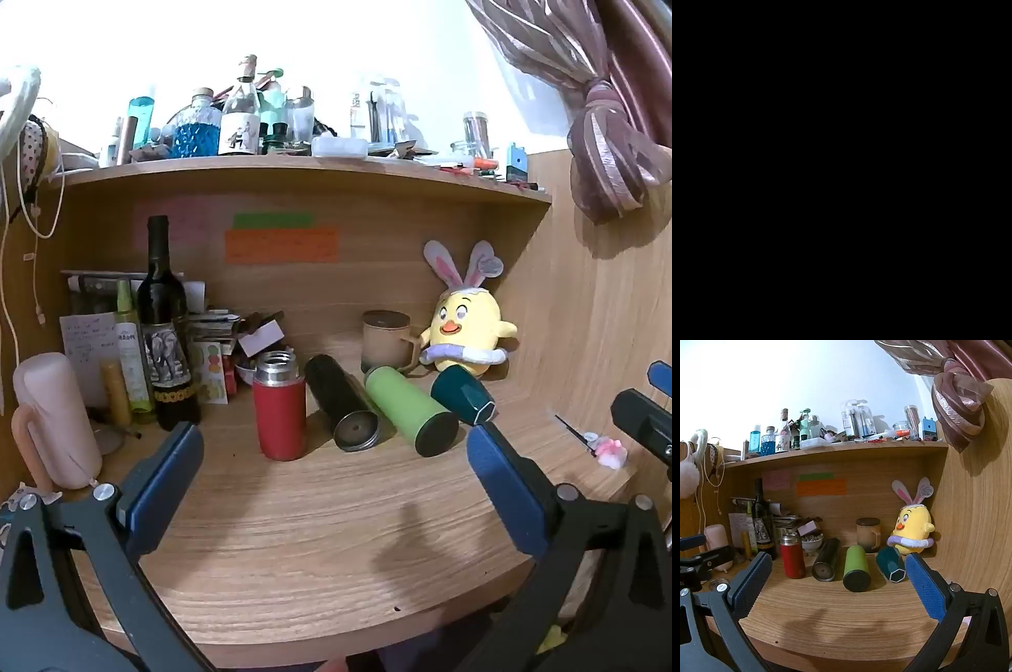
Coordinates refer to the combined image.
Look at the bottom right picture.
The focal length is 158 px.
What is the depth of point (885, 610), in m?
0.27
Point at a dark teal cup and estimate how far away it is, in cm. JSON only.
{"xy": [891, 564], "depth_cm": 37.3}
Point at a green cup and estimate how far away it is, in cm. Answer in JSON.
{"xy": [856, 567], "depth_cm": 35.2}
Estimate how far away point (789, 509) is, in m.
0.68
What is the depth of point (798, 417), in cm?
61.0
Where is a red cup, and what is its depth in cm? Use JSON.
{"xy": [792, 558], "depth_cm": 40.2}
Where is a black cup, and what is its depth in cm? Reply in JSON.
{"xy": [827, 561], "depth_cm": 41.2}
